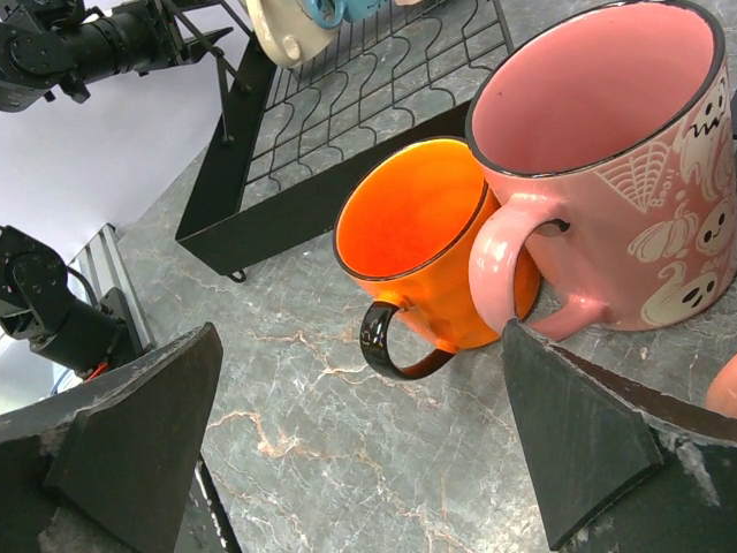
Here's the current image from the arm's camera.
Which way — left or right — should the gripper slide to line up with the orange mug at [419, 206]?
right
Should the pink ghost-print mug at [599, 135] go left or right, in this view, to end up in line with the gripper?
left
Does the gripper undershoot the pink ghost-print mug at [599, 135] with its fingertips when it advances 5 cm in its pointing direction? Yes or no?
yes
